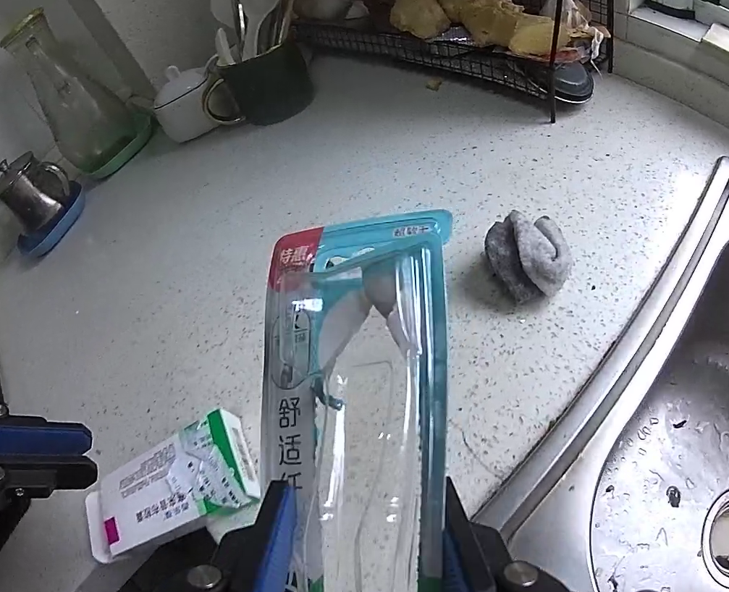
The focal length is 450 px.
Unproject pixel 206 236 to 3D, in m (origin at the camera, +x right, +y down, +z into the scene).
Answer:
(-0.139, -0.057, 0.372)

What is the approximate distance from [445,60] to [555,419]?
0.360 m

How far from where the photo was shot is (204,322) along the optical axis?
0.314 meters

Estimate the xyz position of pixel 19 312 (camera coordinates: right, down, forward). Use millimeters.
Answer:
(-422, -3, 419)

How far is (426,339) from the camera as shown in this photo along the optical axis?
11.2cm

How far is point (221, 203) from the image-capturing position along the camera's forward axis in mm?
394

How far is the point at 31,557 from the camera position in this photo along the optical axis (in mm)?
237

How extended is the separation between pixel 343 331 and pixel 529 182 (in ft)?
0.822

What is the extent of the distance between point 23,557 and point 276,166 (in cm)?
42.5

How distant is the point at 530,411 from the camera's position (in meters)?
0.219

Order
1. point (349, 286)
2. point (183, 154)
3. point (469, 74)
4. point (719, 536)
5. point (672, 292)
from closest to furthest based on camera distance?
point (349, 286) → point (719, 536) → point (672, 292) → point (469, 74) → point (183, 154)

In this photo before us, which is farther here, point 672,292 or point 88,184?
point 88,184

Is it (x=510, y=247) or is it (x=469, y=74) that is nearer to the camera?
(x=510, y=247)

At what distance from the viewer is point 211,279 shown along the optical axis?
338 mm

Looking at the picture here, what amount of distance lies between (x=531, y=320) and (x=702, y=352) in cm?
11.8

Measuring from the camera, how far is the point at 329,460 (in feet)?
0.359

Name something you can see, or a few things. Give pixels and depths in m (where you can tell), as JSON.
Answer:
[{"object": "box", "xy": [184, 477], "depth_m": 0.221}, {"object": "long clear toothbrush blister pack", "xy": [357, 355]}, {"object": "crumpled grey cloth", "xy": [528, 253], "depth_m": 0.240}, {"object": "dark utensil mug", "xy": [263, 87], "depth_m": 0.419}, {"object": "wire rack", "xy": [502, 69]}]

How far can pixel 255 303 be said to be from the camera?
1.016 feet
